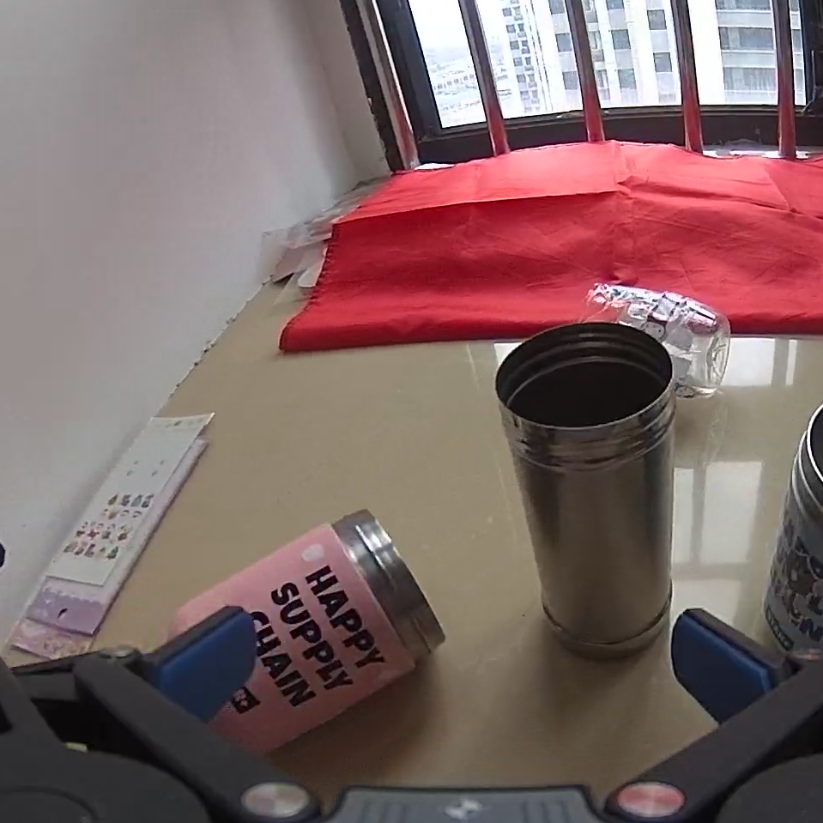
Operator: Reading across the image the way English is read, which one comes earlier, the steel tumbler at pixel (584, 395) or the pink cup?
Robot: the pink cup
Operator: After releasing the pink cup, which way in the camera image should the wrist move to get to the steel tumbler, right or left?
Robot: right
